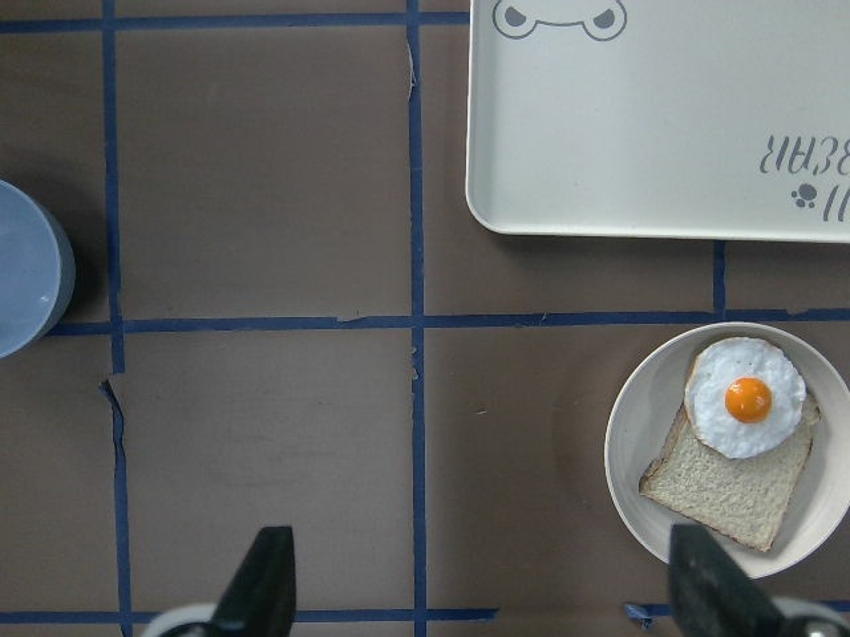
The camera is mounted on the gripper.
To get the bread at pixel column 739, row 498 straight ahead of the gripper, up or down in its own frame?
down
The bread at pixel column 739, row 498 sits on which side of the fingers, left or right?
right
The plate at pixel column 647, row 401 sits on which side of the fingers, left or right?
right
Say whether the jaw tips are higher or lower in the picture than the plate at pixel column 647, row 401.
lower
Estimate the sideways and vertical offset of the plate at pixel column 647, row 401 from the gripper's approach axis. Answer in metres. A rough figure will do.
0.16 m to the right, 0.04 m down
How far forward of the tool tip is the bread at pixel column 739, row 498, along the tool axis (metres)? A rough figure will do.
0.31 m
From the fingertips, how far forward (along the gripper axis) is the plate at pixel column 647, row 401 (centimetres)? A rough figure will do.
32 cm
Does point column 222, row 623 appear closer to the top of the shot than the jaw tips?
no
